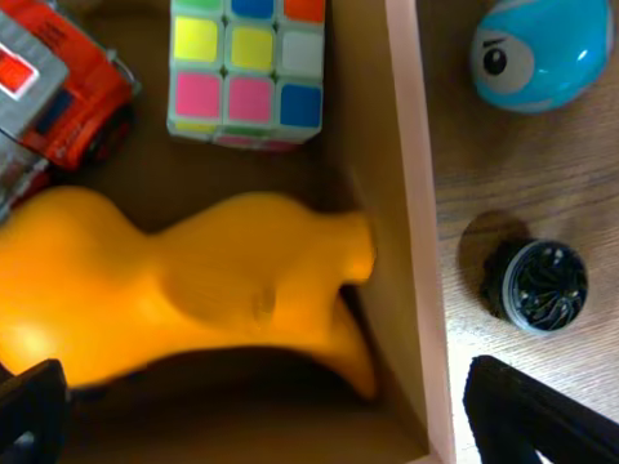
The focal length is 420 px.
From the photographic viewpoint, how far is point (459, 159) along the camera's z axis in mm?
245

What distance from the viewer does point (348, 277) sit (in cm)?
15.6

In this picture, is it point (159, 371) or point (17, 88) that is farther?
point (159, 371)

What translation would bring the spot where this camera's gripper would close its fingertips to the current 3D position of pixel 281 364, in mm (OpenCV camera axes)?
(-5, 34, 121)

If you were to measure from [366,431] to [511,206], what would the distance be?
16.8 centimetres

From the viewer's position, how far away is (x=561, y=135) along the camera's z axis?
0.266m

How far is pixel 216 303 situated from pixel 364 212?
0.063 metres

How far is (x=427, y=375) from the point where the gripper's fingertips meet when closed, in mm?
56

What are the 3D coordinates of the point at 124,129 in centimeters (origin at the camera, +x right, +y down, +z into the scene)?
(-8.1, -4.5, 17.7)

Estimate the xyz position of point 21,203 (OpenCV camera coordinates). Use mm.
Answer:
(-102, -10, 138)

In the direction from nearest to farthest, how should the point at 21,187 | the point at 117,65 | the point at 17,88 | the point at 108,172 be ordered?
1. the point at 17,88
2. the point at 21,187
3. the point at 117,65
4. the point at 108,172

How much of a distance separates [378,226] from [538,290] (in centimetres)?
13.5

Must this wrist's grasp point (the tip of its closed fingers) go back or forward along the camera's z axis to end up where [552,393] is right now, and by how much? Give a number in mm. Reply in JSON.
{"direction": "back", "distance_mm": 17}

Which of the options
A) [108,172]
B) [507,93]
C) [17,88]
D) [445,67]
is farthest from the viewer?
[445,67]

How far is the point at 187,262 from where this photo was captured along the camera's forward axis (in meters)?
0.138

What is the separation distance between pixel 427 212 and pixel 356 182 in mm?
40

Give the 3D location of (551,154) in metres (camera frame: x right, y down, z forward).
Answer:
(0.144, -0.047, 0.264)

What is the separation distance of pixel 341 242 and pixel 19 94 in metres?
0.112

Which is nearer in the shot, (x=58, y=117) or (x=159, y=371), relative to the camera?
(x=58, y=117)

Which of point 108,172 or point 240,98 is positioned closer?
point 240,98

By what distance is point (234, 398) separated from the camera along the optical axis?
19.7cm

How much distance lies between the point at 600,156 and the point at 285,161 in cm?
20.1

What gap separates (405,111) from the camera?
0.125 meters

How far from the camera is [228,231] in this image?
14.5cm

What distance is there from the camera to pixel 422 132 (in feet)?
0.412

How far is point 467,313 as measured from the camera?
0.250m

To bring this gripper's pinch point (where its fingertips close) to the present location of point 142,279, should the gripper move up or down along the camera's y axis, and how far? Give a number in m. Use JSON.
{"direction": "up", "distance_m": 0.019}
